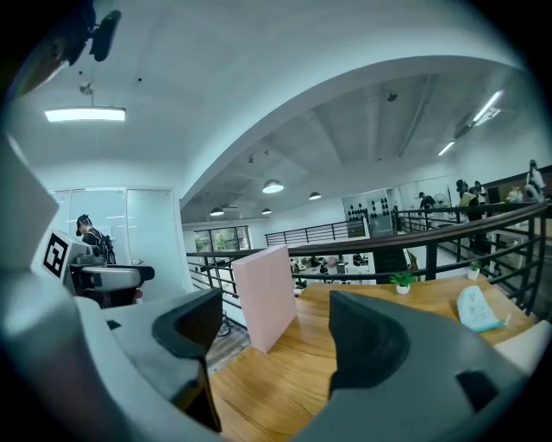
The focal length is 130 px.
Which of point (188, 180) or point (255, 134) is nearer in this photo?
point (255, 134)

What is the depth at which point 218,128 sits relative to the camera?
4.684 ft

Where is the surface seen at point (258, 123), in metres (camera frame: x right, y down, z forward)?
(-0.160, -0.965, 1.013)

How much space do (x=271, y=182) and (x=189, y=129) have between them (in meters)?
2.19

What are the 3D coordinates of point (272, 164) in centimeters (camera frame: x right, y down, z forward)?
(-9.6, -223.4, 436.1)

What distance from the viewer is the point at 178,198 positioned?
7.611 feet

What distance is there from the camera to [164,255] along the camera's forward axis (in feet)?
6.61

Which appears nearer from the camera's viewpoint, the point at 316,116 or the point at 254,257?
the point at 254,257

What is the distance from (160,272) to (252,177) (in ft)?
14.12

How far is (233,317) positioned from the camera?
1507mm

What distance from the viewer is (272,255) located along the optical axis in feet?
1.39

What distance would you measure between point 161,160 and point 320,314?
3510 mm

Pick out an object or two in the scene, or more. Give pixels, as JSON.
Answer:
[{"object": "pale blue cloth", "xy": [477, 310]}, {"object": "small potted plant", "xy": [402, 282]}]

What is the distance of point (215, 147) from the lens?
1.47 m

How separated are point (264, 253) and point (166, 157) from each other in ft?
10.77

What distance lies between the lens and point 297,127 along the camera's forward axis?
2.81m

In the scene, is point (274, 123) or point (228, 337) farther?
point (228, 337)

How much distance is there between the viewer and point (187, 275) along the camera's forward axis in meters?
2.26
